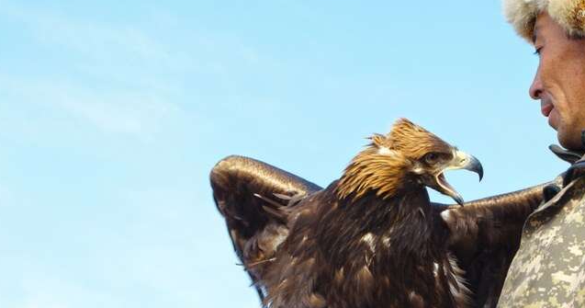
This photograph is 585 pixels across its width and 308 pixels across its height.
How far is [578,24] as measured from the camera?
269 cm

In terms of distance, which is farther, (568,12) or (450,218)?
(450,218)

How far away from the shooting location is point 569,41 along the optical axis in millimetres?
2761

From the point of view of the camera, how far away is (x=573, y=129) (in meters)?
2.73

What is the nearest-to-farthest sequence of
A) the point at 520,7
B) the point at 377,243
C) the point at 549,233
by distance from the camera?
the point at 549,233 < the point at 520,7 < the point at 377,243

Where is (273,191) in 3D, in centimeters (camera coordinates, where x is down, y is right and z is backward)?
(20, -10, -578)

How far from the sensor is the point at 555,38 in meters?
2.81

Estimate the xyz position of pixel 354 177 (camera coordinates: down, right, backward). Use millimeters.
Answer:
(118, 308, -5262)

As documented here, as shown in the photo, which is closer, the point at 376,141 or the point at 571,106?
the point at 571,106

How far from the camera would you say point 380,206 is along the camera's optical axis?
517 cm

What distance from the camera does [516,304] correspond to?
252 cm

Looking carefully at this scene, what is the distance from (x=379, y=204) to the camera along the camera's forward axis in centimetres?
517

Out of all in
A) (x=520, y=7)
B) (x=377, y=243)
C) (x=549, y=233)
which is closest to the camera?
(x=549, y=233)

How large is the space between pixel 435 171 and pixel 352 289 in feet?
2.50

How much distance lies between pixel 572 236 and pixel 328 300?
278 cm

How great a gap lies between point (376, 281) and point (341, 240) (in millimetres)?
263

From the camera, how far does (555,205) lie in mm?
2573

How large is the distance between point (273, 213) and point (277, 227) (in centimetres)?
8

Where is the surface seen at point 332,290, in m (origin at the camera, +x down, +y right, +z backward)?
(0.65, 0.19, -5.08)

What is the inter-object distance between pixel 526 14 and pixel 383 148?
2.42 meters

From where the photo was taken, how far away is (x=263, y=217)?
5951 millimetres

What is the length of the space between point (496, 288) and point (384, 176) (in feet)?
2.78

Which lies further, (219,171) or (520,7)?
(219,171)
